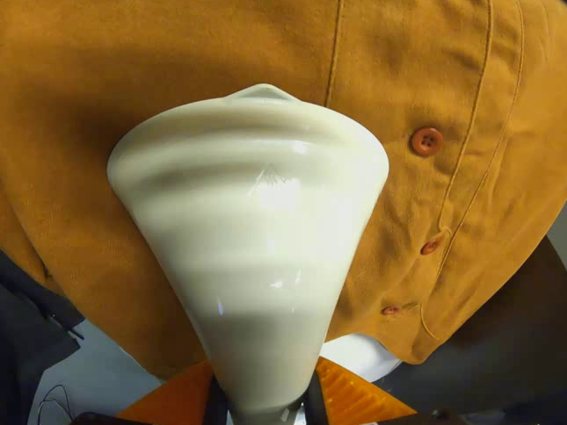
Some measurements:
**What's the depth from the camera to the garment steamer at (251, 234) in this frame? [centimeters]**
I'd estimate 8.1 centimeters.

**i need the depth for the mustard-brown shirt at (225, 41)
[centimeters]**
7.1 centimeters or so.

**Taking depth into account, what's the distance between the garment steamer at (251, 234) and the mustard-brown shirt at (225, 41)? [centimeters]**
Estimated: 6.8 centimeters.

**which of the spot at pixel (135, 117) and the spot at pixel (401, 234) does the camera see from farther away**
The spot at pixel (401, 234) is further.

